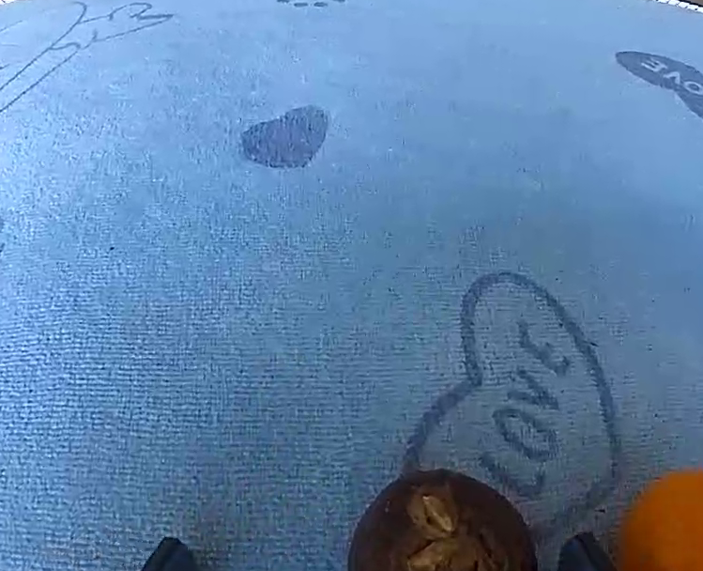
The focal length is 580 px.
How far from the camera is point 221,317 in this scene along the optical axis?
0.155 metres

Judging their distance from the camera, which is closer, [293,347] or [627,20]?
[293,347]

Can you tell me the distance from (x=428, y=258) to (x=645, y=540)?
0.101m

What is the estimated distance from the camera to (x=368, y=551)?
10.2 centimetres

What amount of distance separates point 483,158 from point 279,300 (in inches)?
3.79

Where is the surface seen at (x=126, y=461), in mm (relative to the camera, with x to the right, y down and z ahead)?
(-55, 41, 127)

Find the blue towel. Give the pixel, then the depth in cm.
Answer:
[196, 240], 17.2 cm

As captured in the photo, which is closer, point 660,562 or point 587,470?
point 660,562

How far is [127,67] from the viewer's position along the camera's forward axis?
237 mm

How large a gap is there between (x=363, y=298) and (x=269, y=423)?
45mm

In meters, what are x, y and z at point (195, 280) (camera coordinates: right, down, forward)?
(-0.045, -0.002, 0.162)

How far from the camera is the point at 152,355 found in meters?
0.146

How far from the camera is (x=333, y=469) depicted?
0.426 ft

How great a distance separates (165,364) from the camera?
0.145 meters

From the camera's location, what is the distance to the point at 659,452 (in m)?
0.135

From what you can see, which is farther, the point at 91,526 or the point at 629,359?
the point at 629,359

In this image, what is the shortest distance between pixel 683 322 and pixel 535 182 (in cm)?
7.1

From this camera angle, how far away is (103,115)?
21.3 centimetres
